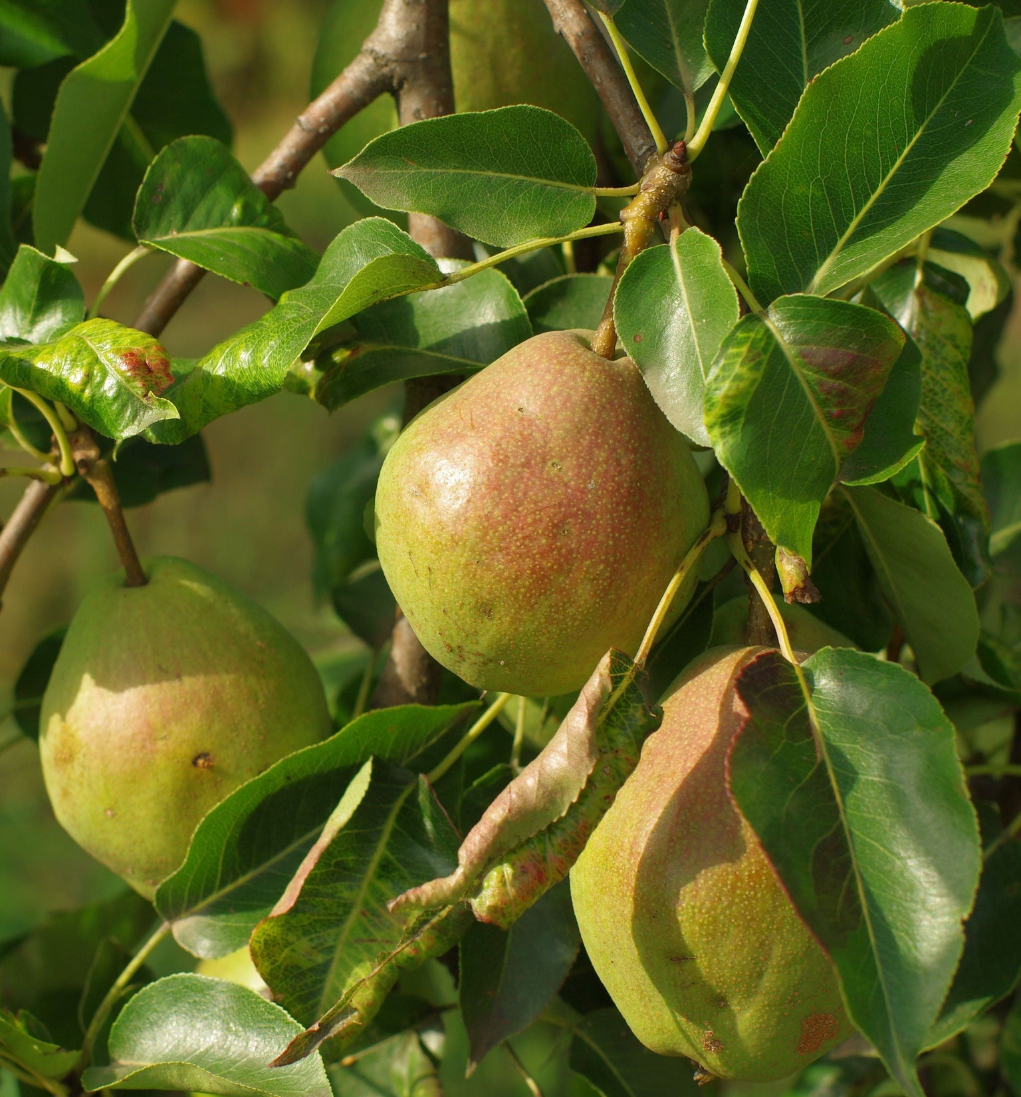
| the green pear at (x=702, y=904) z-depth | 12.5 inches. |
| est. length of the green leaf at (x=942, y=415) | 2.9 inches. |
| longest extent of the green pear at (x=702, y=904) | 3.0 inches. |
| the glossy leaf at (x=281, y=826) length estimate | 3.3 inches. |
